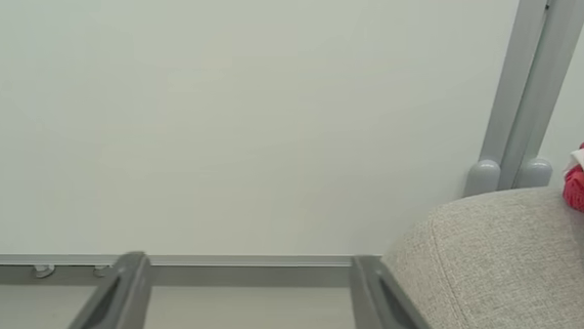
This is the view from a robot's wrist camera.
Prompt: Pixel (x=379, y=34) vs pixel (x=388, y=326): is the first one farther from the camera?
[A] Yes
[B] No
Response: A

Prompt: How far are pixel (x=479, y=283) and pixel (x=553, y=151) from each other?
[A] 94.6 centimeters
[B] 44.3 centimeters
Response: B

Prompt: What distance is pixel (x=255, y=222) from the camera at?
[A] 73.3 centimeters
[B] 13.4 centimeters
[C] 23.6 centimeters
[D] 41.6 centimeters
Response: A

